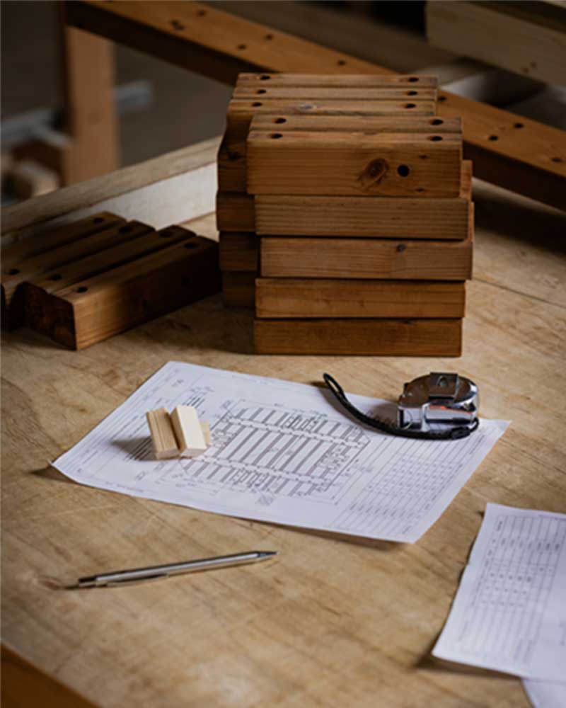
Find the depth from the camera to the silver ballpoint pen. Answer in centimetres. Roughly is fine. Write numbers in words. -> One hundred fifteen centimetres.
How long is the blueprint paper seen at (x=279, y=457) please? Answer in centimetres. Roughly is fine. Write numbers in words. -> Twenty-nine centimetres.
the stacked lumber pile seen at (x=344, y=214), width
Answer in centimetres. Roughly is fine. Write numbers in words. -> Twenty-one centimetres.
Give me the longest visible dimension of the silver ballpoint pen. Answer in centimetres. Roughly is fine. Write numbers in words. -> Fourteen centimetres.
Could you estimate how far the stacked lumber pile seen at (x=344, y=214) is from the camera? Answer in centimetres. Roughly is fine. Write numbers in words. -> One hundred thirty-six centimetres.
